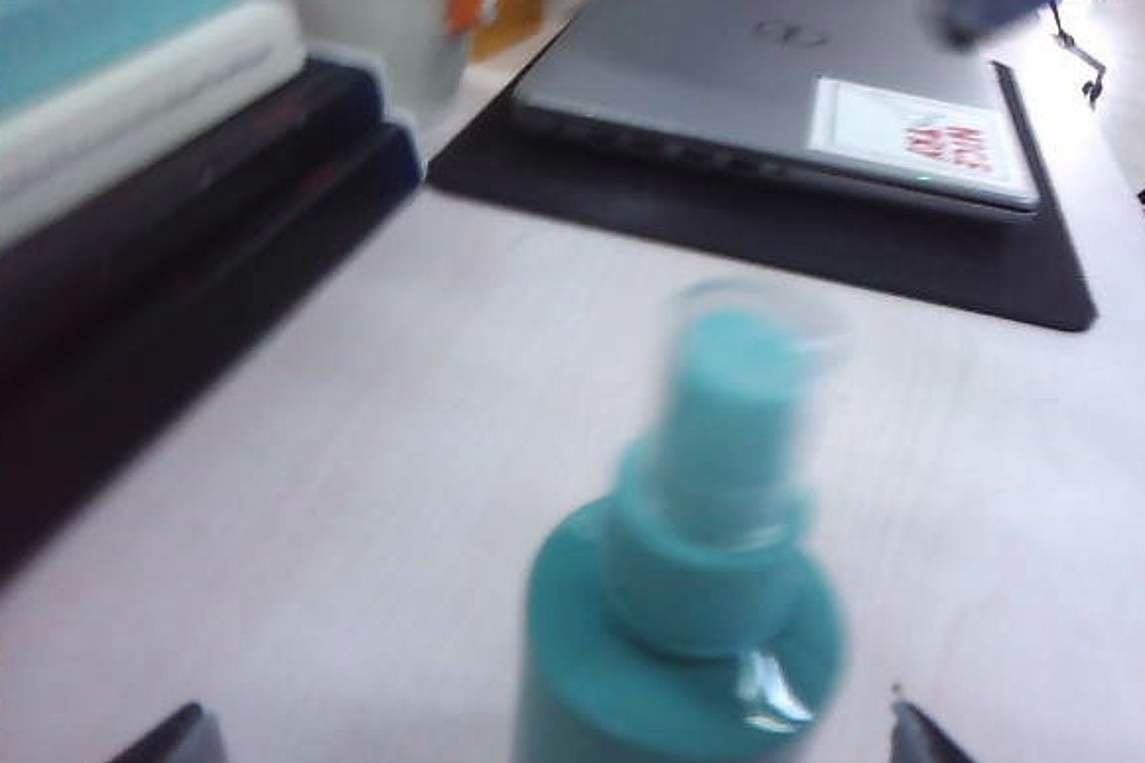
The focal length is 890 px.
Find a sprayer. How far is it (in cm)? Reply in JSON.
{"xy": [676, 685], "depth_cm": 11.4}
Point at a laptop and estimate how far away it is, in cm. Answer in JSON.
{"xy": [775, 71], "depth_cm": 44.6}
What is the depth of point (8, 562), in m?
0.199
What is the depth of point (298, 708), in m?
0.182
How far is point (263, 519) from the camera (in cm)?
21.9
